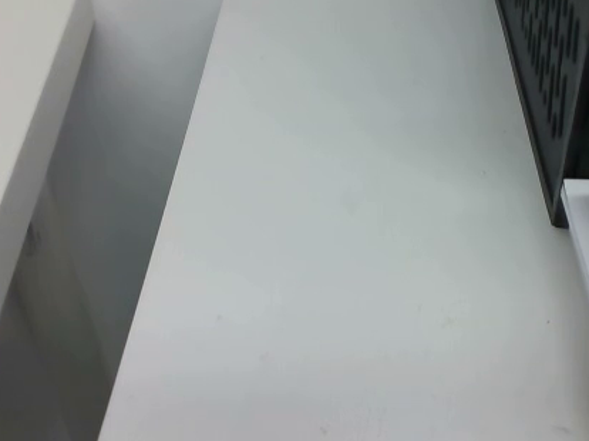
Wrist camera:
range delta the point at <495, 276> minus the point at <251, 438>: 2.3 inches
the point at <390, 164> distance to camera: 16.9 inches
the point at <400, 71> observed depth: 19.6 inches
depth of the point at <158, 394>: 12.6 inches
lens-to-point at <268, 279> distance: 14.4 inches
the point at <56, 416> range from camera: 30.7 inches
